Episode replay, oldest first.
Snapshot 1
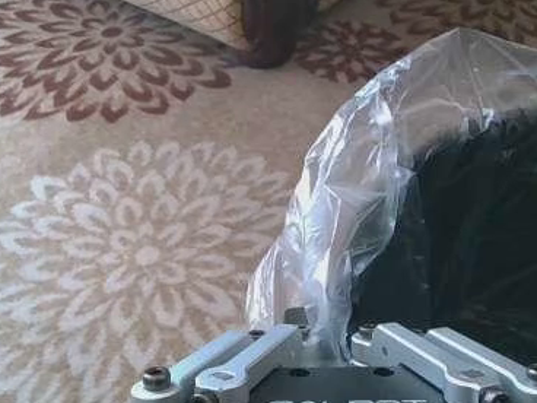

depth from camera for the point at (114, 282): 70.1 centimeters.
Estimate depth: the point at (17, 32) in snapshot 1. 111.5 centimeters.
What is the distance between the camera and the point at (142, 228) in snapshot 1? 76.2 centimeters.
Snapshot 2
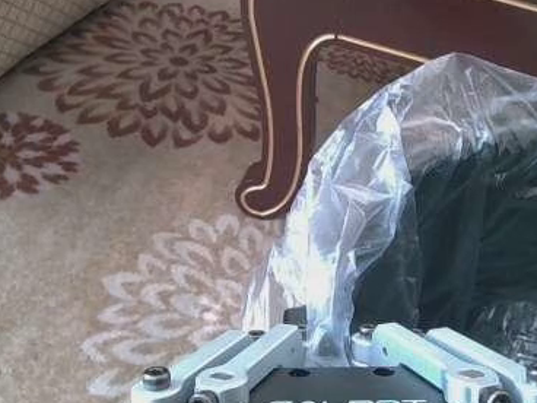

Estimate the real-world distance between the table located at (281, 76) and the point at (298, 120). 6.6 centimeters.
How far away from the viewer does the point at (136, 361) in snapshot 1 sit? 62.7 centimeters.
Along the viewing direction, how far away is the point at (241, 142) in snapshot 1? 87.9 centimeters.
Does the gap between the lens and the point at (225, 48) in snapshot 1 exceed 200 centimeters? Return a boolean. False
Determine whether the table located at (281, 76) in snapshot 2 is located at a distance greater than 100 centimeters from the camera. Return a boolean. False
